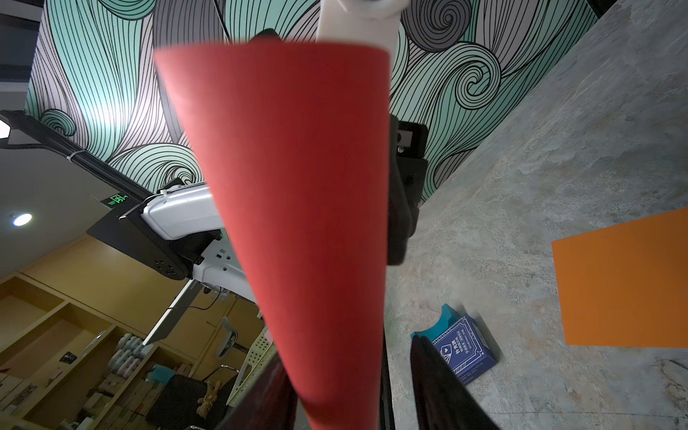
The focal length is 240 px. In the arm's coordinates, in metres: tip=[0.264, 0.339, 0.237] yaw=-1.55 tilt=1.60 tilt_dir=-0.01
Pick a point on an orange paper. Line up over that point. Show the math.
Orange paper: at (622, 266)
Spot straight below the gripper: below the picture
Offset right in the picture ≈ 0.120 m
Offset up in the picture ≈ 0.125 m
Picture right, in the arm's axes = (cos(yaw), sin(yaw)) = (cos(-1.55), sin(-1.55)) = (0.021, -1.000)
Picture up, in the arm's axes = (-sin(yaw), cos(yaw)) = (1.000, 0.021)
Move = offset right · picture right + offset up · picture up = 0.120 · (0.021, -1.000) + 0.125 · (1.000, 0.021) = (0.128, -0.117) m
Target = tip + move = (0.264, 0.339) + (0.128, -0.117) = (0.392, 0.222) m
Distance to move = √(0.128² + (-0.117)²) = 0.173 m
Lined up before moving (within 0.02 m)? 0.173 ≥ 0.02, so no
